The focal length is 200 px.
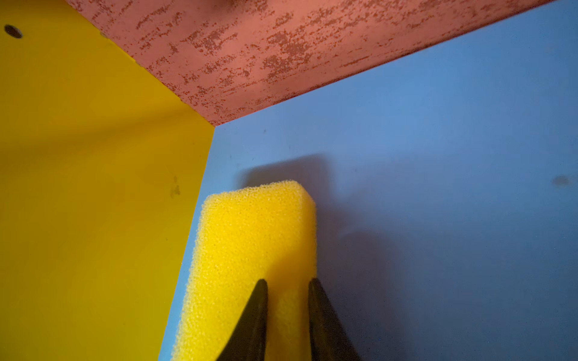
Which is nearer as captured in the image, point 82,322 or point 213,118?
point 82,322

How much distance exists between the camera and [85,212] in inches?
4.58

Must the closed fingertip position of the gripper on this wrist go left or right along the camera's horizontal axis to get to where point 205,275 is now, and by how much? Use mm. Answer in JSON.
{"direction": "left", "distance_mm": 40}

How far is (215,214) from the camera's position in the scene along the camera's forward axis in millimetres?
117

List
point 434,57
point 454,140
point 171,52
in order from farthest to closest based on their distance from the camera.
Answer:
point 171,52 → point 434,57 → point 454,140

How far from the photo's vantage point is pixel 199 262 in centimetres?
10.9

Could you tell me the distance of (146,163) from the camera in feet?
0.490

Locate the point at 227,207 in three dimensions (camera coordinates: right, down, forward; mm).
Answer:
(-33, 17, 116)

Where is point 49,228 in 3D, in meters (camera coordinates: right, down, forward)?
(-0.120, 0.026, 0.103)

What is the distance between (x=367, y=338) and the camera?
0.089 metres

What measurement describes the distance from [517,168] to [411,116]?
5.0cm

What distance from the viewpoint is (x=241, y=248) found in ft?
0.331

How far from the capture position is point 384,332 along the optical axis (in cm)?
8.7

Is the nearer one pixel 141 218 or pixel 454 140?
pixel 454 140

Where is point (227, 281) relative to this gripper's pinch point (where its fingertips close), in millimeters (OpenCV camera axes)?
(-27, -3, 3)

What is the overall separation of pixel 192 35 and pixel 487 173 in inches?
12.18

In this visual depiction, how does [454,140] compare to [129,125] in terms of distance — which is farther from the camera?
[129,125]

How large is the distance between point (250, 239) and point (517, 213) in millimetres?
113

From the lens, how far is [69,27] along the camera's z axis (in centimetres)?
12.0

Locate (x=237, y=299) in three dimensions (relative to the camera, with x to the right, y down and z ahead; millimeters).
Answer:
(-22, 52, 91)

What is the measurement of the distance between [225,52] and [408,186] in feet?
0.887

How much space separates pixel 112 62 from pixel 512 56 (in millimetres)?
238

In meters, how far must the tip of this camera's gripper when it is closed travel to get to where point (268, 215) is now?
0.033

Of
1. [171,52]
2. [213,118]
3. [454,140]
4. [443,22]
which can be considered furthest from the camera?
[213,118]

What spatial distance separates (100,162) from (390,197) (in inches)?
6.77

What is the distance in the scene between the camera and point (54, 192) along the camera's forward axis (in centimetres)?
10.6

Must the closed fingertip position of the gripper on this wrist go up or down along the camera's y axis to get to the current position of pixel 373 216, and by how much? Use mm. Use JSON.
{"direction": "up", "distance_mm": 30}
